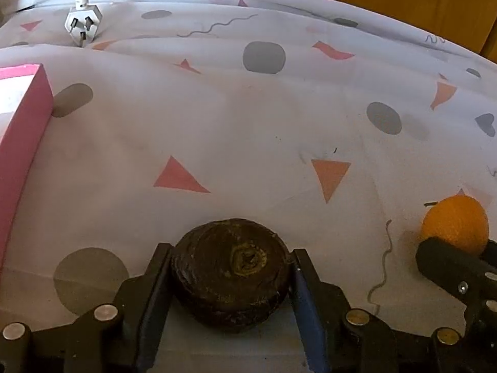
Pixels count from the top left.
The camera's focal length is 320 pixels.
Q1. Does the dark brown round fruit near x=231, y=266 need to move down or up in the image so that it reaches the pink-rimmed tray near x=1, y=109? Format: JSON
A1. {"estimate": "up"}

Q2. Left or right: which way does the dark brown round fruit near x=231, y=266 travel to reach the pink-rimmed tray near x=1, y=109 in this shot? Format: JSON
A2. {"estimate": "left"}

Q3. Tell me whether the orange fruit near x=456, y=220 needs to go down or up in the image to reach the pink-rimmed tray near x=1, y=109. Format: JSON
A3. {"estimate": "up"}

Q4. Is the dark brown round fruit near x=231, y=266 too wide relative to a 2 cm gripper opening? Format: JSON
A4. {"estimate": true}

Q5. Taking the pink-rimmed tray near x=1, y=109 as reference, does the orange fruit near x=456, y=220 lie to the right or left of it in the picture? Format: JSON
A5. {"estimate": "right"}

